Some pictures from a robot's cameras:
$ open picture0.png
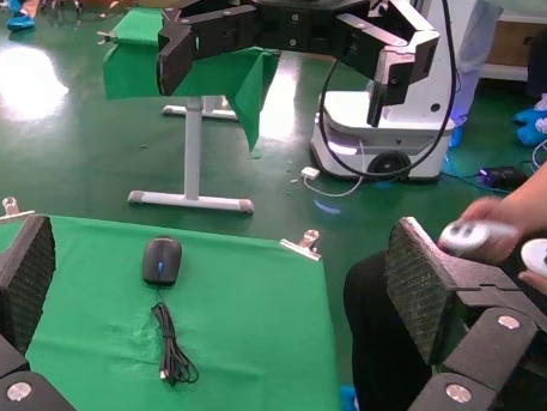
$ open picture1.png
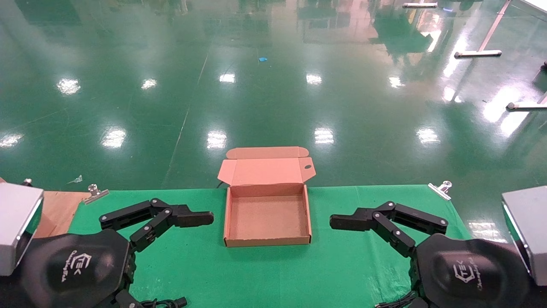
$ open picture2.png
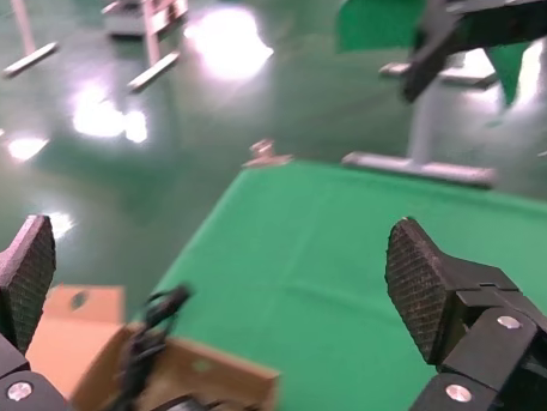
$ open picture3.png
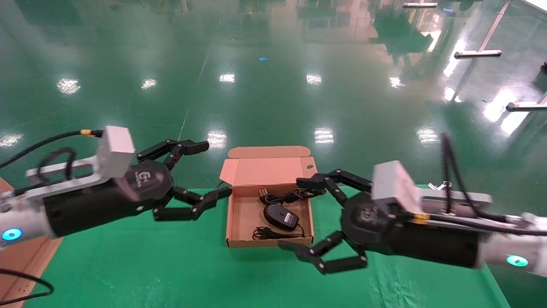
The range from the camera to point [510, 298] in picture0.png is 0.13 meters.
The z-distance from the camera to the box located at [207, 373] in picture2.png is 0.56 meters.
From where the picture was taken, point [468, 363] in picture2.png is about 0.10 meters away.
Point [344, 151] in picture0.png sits 2.95 meters from the camera.
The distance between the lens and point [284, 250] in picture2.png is 0.83 meters.
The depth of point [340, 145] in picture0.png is 2.96 meters.
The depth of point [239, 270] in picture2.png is 0.78 meters.
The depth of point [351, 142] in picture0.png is 2.92 meters.
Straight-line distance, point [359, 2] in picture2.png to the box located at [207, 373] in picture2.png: 1.71 meters.
